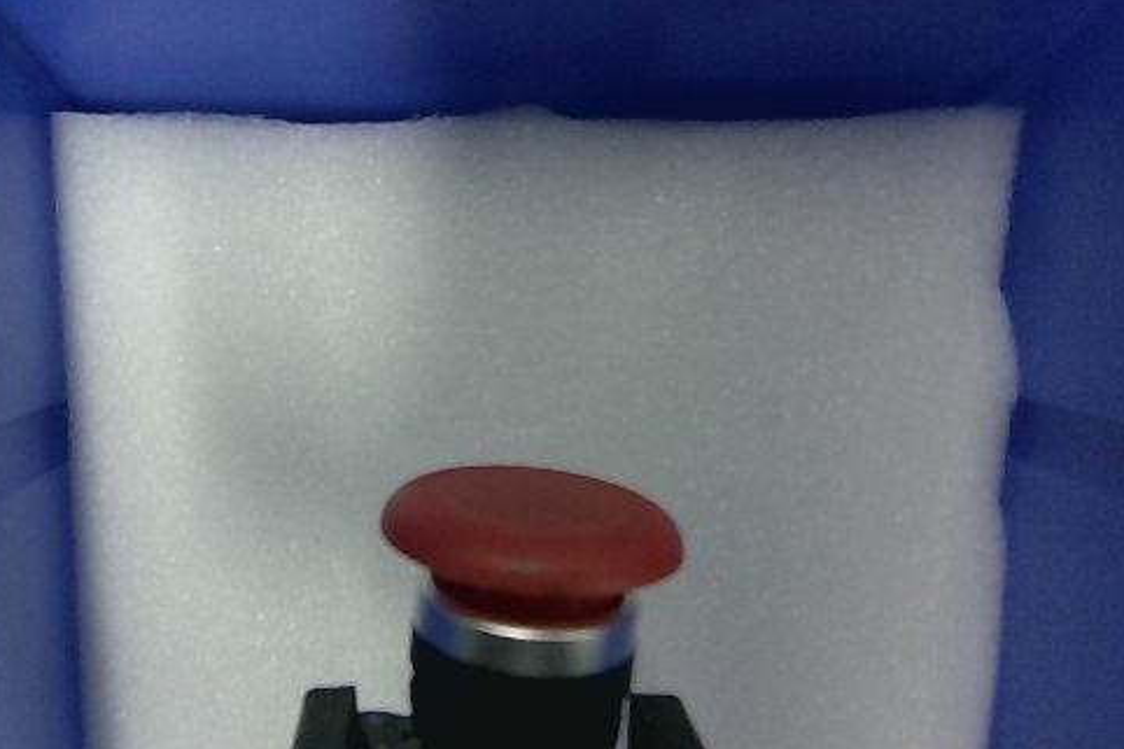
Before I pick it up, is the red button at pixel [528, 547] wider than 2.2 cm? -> yes
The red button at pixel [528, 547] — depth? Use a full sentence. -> The depth of the red button at pixel [528, 547] is 14.1 cm.
